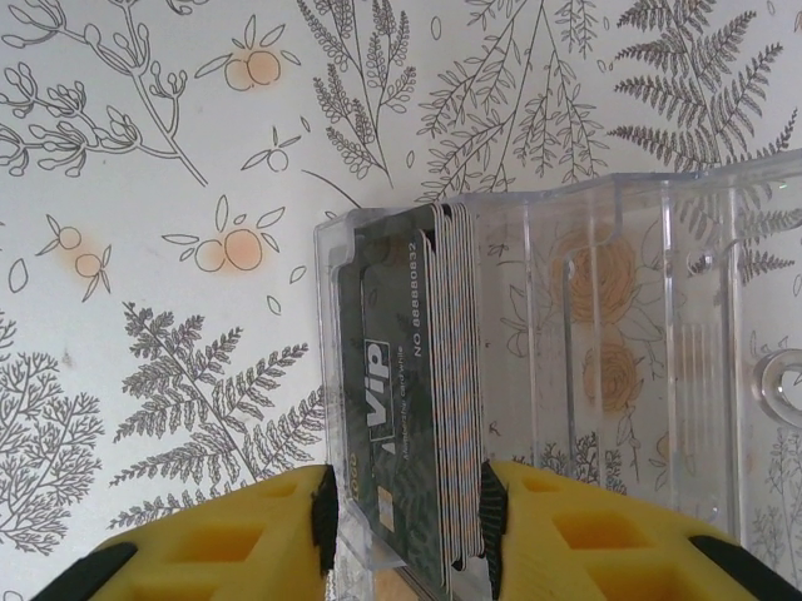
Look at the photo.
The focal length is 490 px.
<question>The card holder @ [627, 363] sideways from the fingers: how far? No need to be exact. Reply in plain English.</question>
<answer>In the left-right direction, the card holder @ [627, 363] is displaced from the claw by 88mm right.</answer>
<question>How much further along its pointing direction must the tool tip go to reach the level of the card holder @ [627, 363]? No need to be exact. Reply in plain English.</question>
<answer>The approach-axis offset between the TCP and the card holder @ [627, 363] is 95mm.</answer>
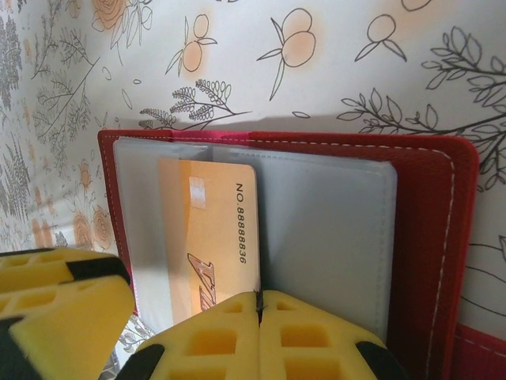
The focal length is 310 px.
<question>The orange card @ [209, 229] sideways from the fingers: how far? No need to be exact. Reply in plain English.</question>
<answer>In the left-right direction, the orange card @ [209, 229] is displaced from the claw by 16mm left.</answer>
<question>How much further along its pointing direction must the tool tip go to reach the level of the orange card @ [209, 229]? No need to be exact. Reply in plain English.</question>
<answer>The approach-axis offset between the TCP and the orange card @ [209, 229] is 17mm.</answer>
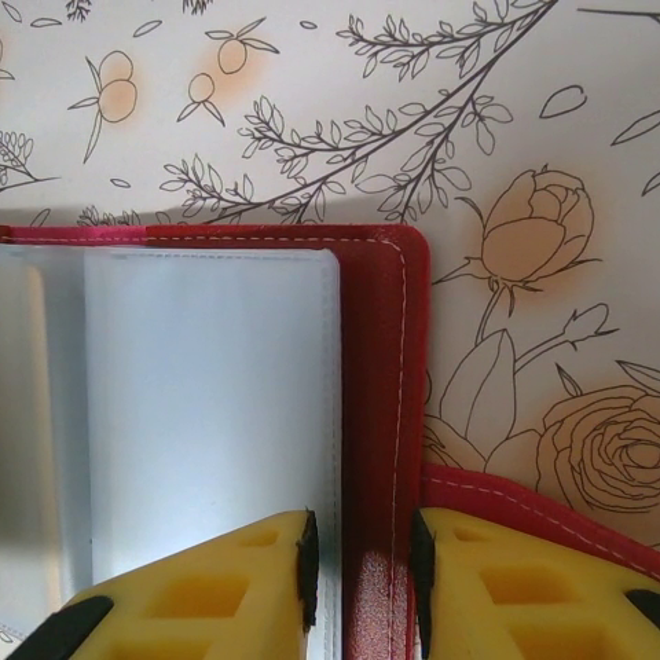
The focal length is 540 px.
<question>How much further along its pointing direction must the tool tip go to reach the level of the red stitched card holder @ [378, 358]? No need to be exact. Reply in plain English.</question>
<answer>The approach-axis offset between the TCP and the red stitched card holder @ [378, 358] is 14mm.</answer>
